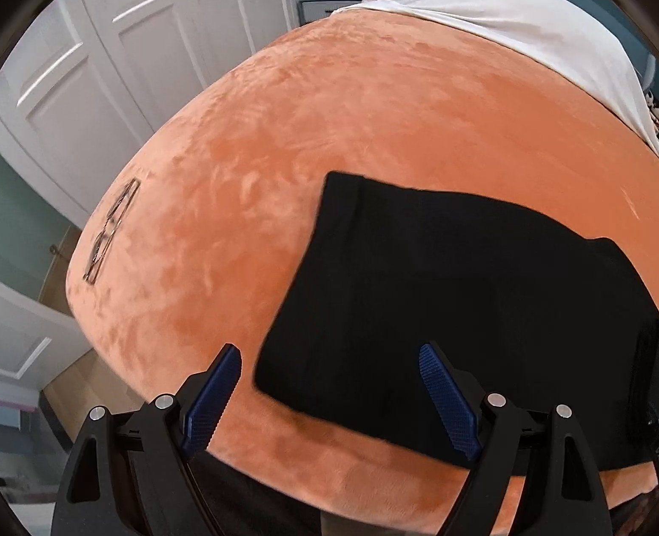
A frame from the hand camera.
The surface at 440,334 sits 15.2 centimetres from the camera.
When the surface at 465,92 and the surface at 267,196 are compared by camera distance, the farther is the surface at 465,92.
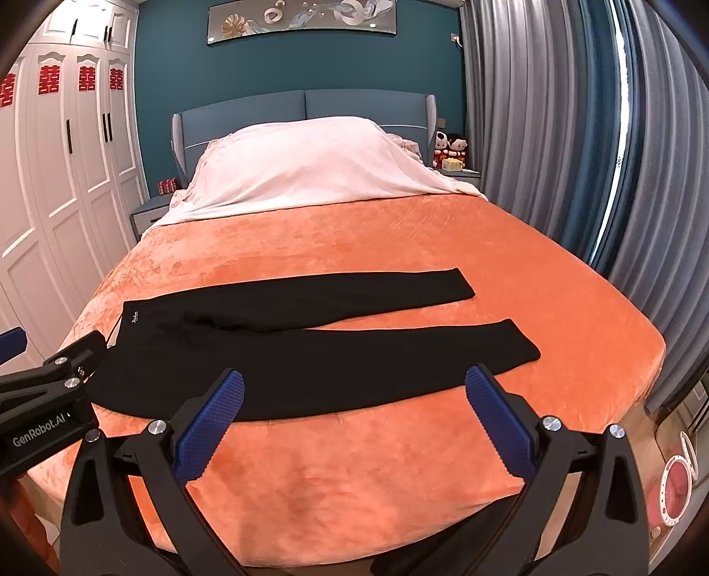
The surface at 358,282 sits 62.9 centimetres from the camera.
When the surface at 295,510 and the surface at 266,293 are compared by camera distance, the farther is the surface at 266,293.
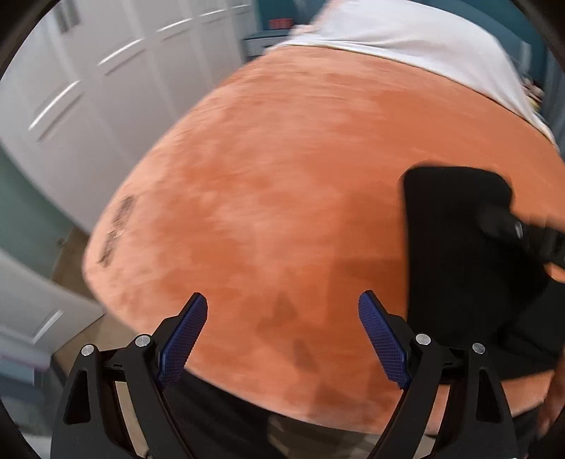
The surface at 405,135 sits 34.7 centimetres from the camera.
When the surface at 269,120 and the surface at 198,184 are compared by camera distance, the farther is the surface at 269,120.
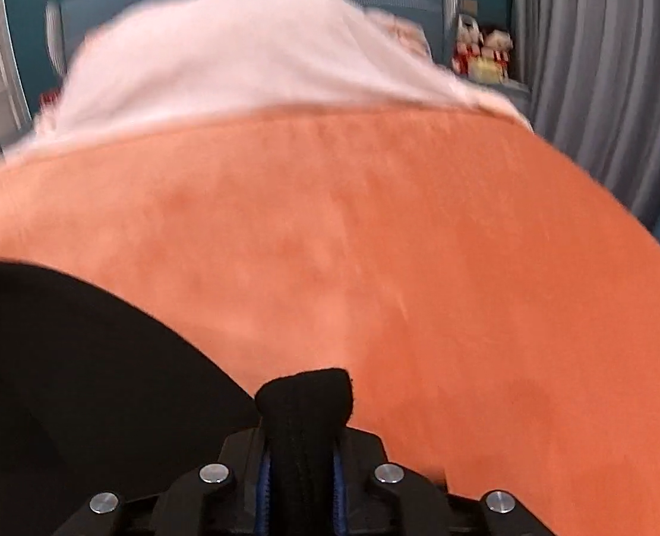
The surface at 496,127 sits 83.3 centimetres from the camera.
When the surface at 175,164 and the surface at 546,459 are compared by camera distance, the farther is the surface at 175,164.
